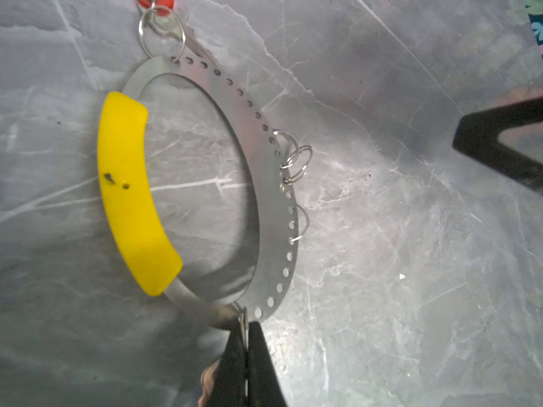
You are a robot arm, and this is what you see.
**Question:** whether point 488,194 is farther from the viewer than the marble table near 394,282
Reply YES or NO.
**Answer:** YES

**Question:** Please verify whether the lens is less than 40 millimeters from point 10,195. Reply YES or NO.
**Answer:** NO

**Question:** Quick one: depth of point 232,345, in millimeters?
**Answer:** 77 millimeters

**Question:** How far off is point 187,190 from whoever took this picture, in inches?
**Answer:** 4.5 inches

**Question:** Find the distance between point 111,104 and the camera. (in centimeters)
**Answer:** 9.5 centimeters

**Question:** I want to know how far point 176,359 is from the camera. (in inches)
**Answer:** 3.9 inches

